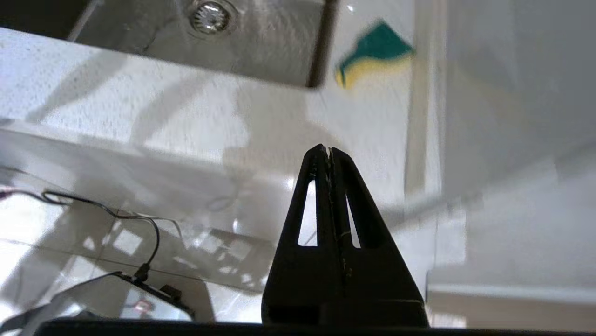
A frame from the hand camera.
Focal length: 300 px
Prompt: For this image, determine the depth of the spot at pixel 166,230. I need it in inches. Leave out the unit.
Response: 42.4

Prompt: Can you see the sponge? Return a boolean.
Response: true

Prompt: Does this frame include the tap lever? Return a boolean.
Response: false

